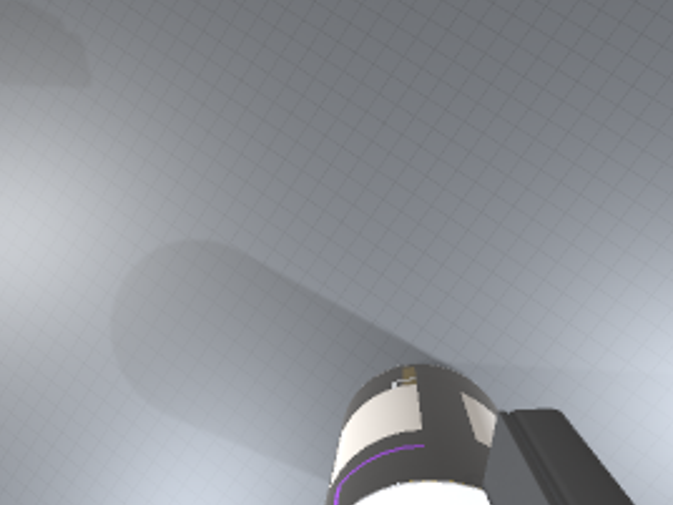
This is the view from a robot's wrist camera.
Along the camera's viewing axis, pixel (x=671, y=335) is 27.9 centimetres out.
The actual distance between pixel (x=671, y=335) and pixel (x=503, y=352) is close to 6.1 centimetres.
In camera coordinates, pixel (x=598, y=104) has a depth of 27.3 centimetres.
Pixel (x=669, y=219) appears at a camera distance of 27.5 centimetres.
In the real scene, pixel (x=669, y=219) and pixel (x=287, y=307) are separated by 15.1 centimetres, point to point.
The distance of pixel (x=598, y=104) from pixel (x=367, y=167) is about 9.0 centimetres.
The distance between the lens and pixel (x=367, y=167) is 28.1 centimetres.
